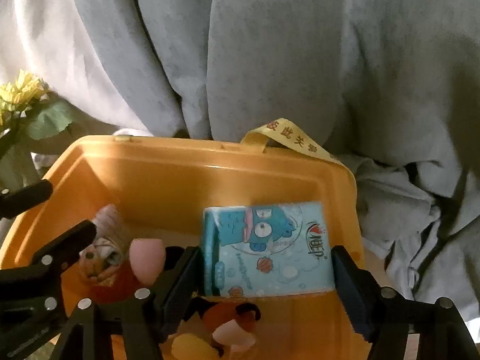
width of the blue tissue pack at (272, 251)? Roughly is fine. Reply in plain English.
The width of the blue tissue pack at (272, 251) is 6 cm.

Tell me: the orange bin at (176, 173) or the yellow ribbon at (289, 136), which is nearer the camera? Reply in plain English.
Comparing how far the orange bin at (176, 173) and the yellow ribbon at (289, 136) are from the camera, the nearer is the yellow ribbon.

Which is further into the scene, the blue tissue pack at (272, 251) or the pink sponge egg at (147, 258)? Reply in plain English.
Of the pair the blue tissue pack at (272, 251) and the pink sponge egg at (147, 258), the one farther out is the pink sponge egg.

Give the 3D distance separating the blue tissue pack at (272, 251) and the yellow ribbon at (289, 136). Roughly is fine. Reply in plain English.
The blue tissue pack at (272, 251) and the yellow ribbon at (289, 136) are 10 cm apart.

